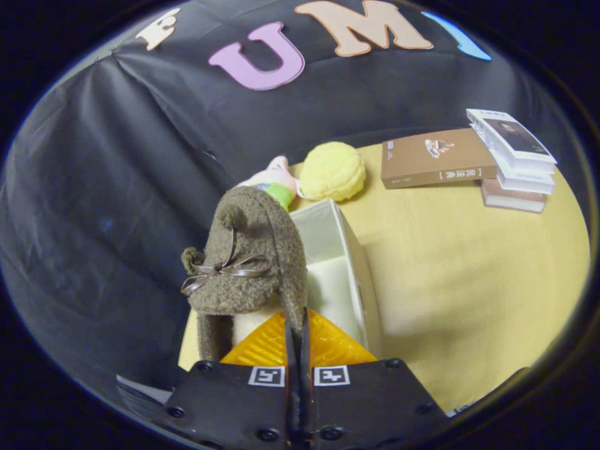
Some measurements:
Question: Camera-to-point at [382, 237] range?
Answer: The camera is separated from the point at [382, 237] by 38.3 cm.

Question: Does the point at [333, 109] fall at a range of less than 30 cm from the camera?
Answer: No

Question: Quick one: depth of the point at [420, 328]?
Answer: Along the camera's viewing axis, the point at [420, 328] is 23.9 cm out.

Question: How far into the scene is the point at [456, 291], counting from the camera?
Answer: The image puts the point at [456, 291] at a depth of 24.4 cm.

Question: distance camera the point at [207, 111]
Answer: The point at [207, 111] sits 68.4 cm from the camera.

